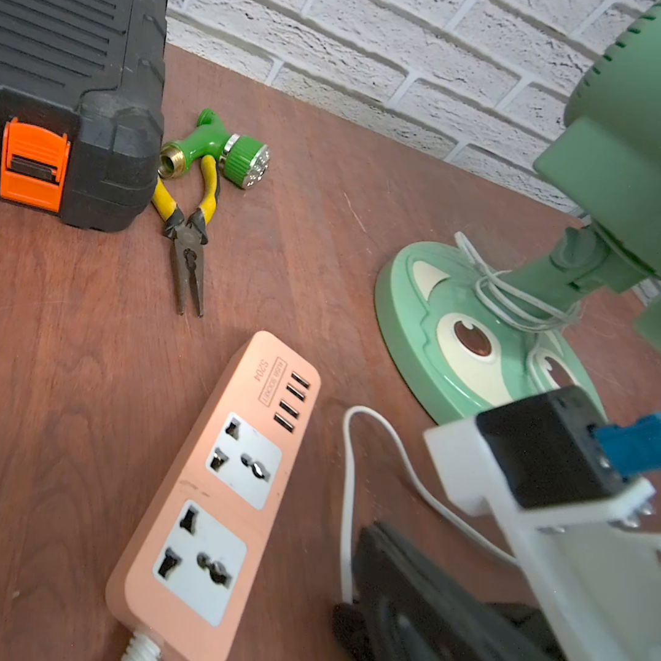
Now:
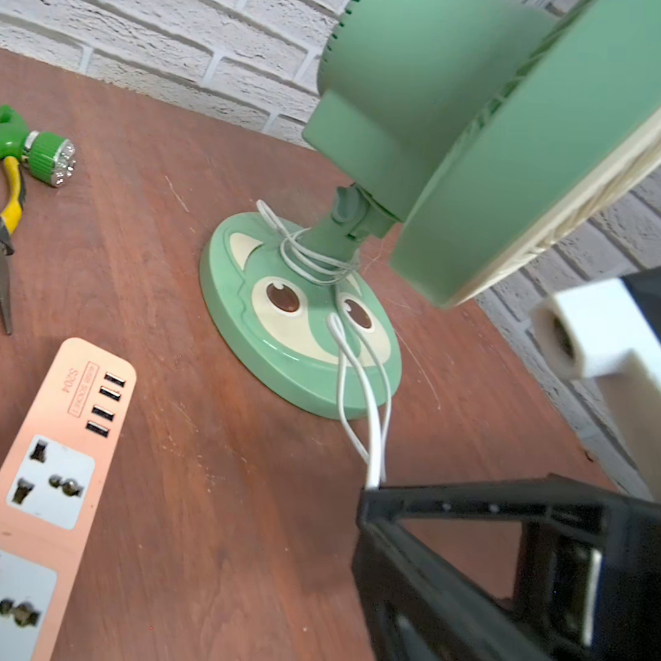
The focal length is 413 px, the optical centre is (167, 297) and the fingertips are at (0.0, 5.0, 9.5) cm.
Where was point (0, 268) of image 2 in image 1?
[197, 255]
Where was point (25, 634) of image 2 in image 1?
[218, 592]
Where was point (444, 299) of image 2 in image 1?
out of view
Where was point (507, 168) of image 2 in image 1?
out of view
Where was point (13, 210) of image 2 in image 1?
[210, 204]
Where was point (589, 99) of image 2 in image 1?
out of view
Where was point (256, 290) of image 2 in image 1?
[442, 325]
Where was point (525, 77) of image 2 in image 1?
out of view
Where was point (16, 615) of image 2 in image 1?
[211, 571]
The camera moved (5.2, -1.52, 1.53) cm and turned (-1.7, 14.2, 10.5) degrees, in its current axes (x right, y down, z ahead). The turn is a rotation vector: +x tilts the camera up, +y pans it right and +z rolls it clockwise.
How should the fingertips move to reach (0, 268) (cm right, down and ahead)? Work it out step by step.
Match in image 1: (197, 255)
Lens distortion: small
Corrected for the turn = (197, 255) rotated by (1.7, -14.2, -10.5) degrees = (85, 247)
Disparity in x = 85 - 0 = 85 px
Pixels from centre = 85 - 167 = -82 px
Depth = (focal length × move right - pixels from centre × move ahead) / disparity = (413 × 5.2 - (-82) × 1.53) / 85 = (2147.6 - (-125.46)) / 85 = 2273.06 / 85 = 26.7 cm
Right of the camera = (x - centre x) × depth / focal length = (0 - 167) × 26.7 / 413 = -10.8 cm
Down from the camera = (y - centre y) × depth / focal length = (268 - 297) × 26.7 / 413 = -1.9 cm
From the fingertips = (right, down, depth) - fingertips = (-10.8, -1.9, 26.7) - (0.0, 5.0, 9.5) = (-10.8, -6.9, 17.2) cm
Between the fingers? no
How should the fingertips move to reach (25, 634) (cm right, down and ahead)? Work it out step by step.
Match in image 1: (218, 592)
Lens distortion: small
Corrected for the turn = (218, 592) rotated by (1.7, -14.2, -10.5) degrees = (166, 565)
Disparity in x = 166 - 25 = 141 px
Pixels from centre = 166 - 167 = -1 px
Depth = (focal length × move right - pixels from centre × move ahead) / disparity = (413 × 5.2 - (-1) × 1.53) / 141 = (2147.6 - (-1.53)) / 141 = 2149.13 / 141 = 15.2 cm
Right of the camera ≈ -5.2 cm
Down from the camera ≈ 11.6 cm
From the fingertips = (right, down, depth) - fingertips = (-5.2, 11.6, 15.2) - (0.0, 5.0, 9.5) = (-5.2, 6.6, 5.7) cm
Between the fingers? no
